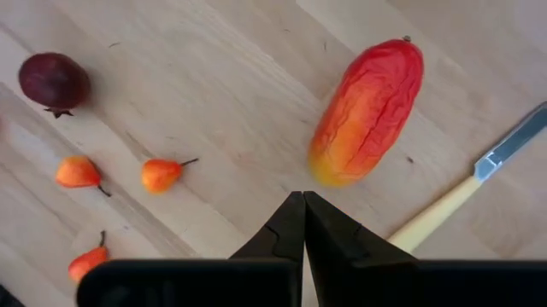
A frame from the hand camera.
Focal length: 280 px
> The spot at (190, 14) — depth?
approx. 0.251 metres
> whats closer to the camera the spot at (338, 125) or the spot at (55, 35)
the spot at (338, 125)
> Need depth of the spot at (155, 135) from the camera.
approx. 0.268 metres
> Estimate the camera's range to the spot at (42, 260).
approx. 0.302 metres
